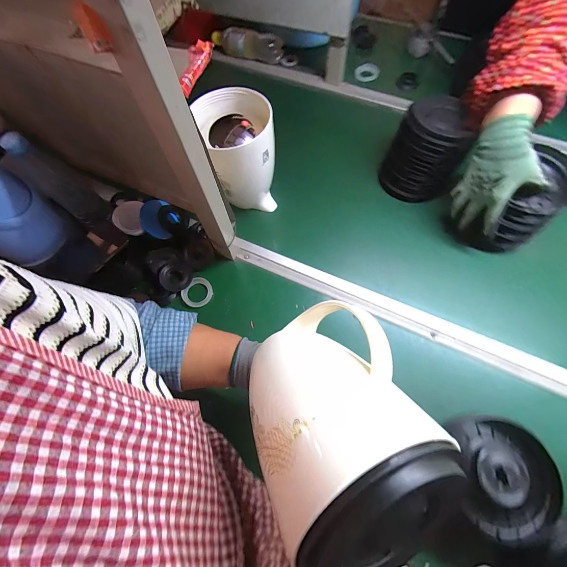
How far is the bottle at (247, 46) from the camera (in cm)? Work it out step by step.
Edge pixels: (210, 37), (283, 51)
Real span ≈ 16.9 cm
Apparent span = sqrt((283 - 210)^2 + (51 - 37)^2) = 74 px
Focal length ≈ 290 px
Depth = focal length * real span / apparent span = 290 * 16.9 / 74 = 66.2 cm
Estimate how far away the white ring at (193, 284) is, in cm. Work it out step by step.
Edge pixels: (209, 281), (186, 305)
Real span ≈ 6.2 cm
Apparent span = sqrt((209 - 186)^2 + (305 - 281)^2) = 33 px
Depth = focal length * real span / apparent span = 290 * 6.2 / 33 = 54.5 cm
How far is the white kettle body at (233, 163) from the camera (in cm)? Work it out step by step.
Edge pixels: (222, 87), (272, 212)
Real span ≈ 24.7 cm
Apparent span = sqrt((272 - 222)^2 + (212 - 87)^2) = 135 px
Depth = focal length * real span / apparent span = 290 * 24.7 / 135 = 53.1 cm
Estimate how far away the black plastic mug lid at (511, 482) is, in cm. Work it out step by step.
Edge pixels: (503, 418), (503, 547)
Real span ≈ 16.7 cm
Apparent span = 547 - 418 = 129 px
Depth = focal length * real span / apparent span = 290 * 16.7 / 129 = 37.5 cm
